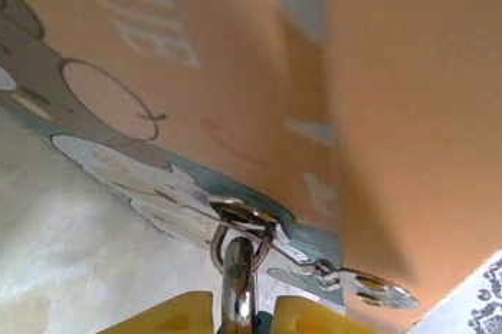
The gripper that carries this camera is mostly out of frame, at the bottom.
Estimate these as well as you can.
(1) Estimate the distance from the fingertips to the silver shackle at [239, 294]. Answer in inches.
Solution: about 0.6in
